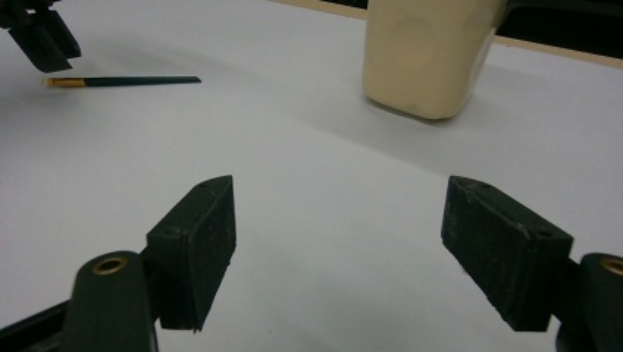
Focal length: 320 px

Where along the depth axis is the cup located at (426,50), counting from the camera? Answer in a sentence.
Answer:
I'd say 21.5 centimeters.
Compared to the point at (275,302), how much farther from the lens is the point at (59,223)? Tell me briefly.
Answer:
Roughly 3.5 centimeters.
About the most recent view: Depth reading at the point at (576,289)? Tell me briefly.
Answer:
Looks like 6.4 centimeters.
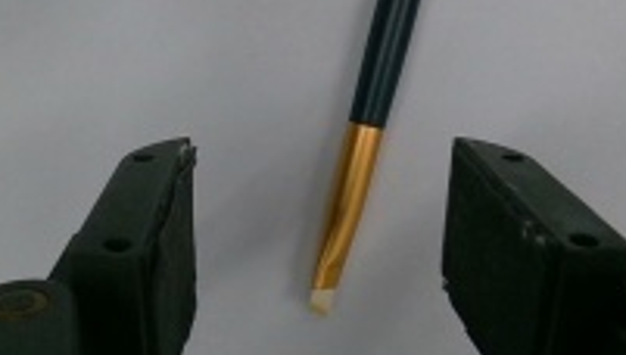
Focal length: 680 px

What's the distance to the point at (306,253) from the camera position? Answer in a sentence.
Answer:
It's roughly 14.7 centimeters from the lens.
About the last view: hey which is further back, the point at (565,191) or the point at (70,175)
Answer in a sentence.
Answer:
I'd go with the point at (70,175).
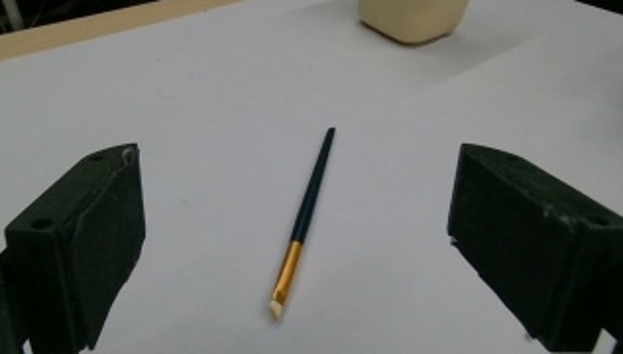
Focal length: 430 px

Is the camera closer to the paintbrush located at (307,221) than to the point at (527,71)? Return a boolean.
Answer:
True
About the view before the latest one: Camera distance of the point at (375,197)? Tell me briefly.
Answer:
Maybe 14.6 centimeters.
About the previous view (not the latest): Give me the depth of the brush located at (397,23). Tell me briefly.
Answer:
13.5 centimeters or so.
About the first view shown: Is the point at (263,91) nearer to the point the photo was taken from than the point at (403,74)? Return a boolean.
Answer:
False
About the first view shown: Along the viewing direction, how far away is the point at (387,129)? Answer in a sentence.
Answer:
It's 25.0 centimeters away.
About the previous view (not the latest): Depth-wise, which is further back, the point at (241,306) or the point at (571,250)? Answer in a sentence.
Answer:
It's the point at (241,306).
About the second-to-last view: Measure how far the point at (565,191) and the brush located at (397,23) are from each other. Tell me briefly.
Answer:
Straight line: 5.6 centimeters.
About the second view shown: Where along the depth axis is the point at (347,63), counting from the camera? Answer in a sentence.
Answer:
It's 14.0 centimeters away.
